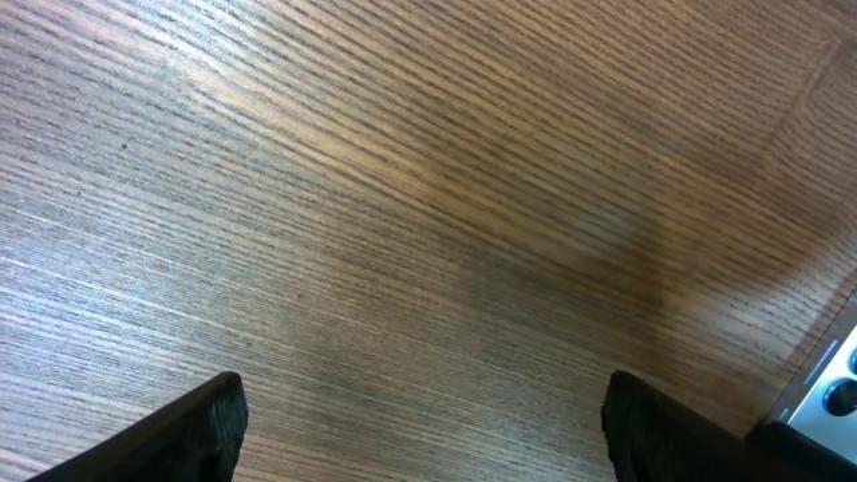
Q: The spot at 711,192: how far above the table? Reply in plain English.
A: Its height is 0 mm.
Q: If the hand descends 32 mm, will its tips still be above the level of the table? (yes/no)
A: yes
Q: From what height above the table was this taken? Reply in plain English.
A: The camera is at 126 mm.
